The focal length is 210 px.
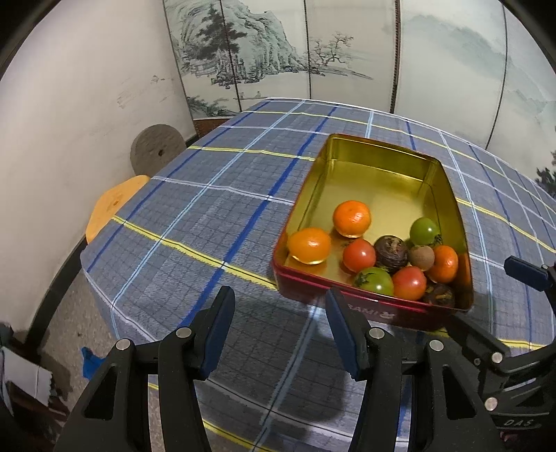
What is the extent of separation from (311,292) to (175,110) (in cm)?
176.3

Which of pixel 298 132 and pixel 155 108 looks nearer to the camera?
pixel 298 132

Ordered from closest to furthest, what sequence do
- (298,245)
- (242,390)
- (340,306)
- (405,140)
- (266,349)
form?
(340,306) → (242,390) → (266,349) → (298,245) → (405,140)

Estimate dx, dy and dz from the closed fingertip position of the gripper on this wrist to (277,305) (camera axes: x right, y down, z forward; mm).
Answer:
(0, 28, 54)

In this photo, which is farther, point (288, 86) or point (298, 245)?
point (288, 86)

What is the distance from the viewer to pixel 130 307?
18.5 centimetres

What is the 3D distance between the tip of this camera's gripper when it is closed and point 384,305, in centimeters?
7.9

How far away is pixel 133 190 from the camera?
62.1cm

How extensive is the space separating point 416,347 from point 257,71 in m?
1.391

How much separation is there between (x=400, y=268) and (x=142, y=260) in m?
0.290

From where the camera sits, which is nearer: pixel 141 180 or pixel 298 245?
pixel 298 245

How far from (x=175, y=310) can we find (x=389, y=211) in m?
0.269

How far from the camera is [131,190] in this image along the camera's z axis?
24.64 inches

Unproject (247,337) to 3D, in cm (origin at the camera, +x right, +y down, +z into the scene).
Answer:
(-2.6, 8.8, 16.6)

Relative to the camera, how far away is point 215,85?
1159 millimetres

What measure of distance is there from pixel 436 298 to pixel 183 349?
0.622 feet

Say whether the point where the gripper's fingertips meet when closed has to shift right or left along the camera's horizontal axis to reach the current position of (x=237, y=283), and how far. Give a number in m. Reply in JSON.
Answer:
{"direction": "left", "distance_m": 0.039}

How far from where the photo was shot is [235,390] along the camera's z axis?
13.5cm

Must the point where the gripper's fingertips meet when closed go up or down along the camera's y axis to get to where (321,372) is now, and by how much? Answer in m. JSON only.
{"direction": "down", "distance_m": 0.074}

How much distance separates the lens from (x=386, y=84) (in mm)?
650

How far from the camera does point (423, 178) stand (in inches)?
10.65

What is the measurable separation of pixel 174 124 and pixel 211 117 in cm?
30.8

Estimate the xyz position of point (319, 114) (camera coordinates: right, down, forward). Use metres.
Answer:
(0.103, -0.300, 0.466)

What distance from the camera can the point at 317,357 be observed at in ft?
0.496

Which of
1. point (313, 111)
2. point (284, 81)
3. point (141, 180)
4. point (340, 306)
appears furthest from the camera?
point (284, 81)

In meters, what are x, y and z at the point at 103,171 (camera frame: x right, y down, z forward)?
(-1.148, -0.421, 1.009)

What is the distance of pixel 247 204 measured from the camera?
0.890 feet
